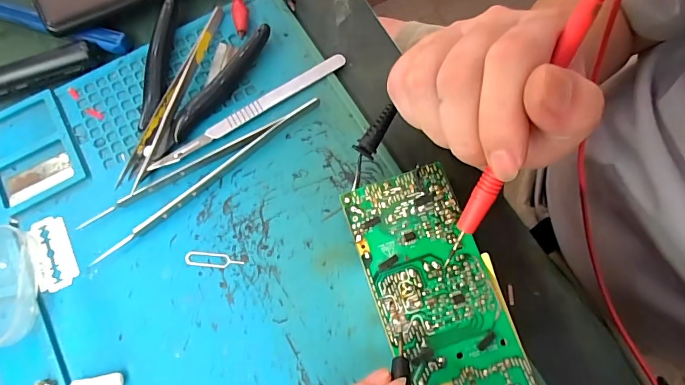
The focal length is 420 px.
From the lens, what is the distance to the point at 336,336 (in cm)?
21.8

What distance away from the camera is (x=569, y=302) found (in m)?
0.22

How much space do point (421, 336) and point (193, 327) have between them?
119 mm

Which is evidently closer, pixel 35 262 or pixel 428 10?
pixel 35 262

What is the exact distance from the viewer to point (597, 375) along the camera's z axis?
0.698ft

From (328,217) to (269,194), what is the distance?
37 millimetres

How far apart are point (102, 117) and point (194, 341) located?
0.494 feet

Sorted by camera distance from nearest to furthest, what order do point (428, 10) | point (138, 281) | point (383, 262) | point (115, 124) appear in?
1. point (383, 262)
2. point (138, 281)
3. point (115, 124)
4. point (428, 10)

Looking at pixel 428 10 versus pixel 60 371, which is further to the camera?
pixel 428 10

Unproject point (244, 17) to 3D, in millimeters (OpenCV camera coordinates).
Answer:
(-64, -115, 274)

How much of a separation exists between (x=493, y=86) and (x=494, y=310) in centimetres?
10.6

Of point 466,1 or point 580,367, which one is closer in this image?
point 580,367

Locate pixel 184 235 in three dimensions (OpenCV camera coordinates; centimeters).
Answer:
(-9.0, 2.4, 23.7)

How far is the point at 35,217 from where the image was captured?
0.792 feet

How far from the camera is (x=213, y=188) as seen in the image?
0.24 meters

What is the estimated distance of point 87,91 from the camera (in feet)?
0.88

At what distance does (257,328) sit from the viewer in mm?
220

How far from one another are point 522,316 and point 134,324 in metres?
0.21

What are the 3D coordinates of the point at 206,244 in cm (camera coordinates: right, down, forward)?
(-7.6, 2.9, 23.5)

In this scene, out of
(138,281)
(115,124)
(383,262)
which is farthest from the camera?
(115,124)

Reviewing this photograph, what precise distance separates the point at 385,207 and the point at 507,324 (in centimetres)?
8.0

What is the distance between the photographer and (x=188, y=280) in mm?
229

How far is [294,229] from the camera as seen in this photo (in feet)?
0.78
